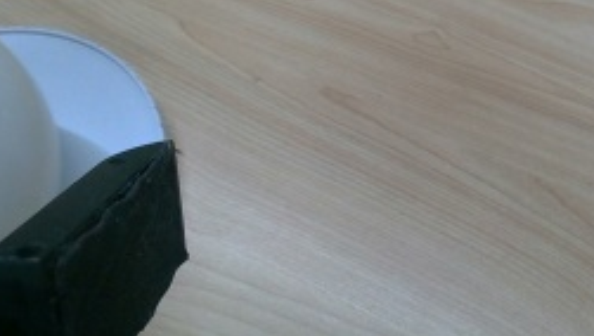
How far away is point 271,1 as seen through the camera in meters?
0.294

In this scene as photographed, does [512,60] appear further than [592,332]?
Yes

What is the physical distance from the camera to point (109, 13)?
0.969ft

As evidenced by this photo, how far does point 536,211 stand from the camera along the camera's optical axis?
237 millimetres

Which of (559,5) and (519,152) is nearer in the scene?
(519,152)

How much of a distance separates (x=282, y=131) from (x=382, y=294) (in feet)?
0.304

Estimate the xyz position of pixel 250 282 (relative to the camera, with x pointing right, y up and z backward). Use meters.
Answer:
(-0.020, -0.049, -0.232)

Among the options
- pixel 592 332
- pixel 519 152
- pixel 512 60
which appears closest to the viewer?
pixel 592 332

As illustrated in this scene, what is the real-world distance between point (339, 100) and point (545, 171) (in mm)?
110

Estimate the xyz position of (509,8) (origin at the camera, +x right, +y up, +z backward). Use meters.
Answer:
(0.126, 0.094, -0.285)

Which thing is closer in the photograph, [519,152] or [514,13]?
[519,152]

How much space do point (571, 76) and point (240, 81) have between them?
0.181 meters

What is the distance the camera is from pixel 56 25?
0.293m

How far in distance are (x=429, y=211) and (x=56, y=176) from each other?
0.156m

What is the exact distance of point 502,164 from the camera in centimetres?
24.7

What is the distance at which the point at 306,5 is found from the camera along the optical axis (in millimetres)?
292

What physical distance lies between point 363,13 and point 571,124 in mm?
130

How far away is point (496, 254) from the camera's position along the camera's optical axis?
23.1cm

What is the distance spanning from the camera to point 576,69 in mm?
267

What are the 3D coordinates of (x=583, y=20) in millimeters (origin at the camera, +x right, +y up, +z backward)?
(169, 87, -280)

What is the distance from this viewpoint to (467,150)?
25.1 cm

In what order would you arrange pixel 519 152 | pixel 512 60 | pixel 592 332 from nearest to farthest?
1. pixel 592 332
2. pixel 519 152
3. pixel 512 60

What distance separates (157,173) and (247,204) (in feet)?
0.525
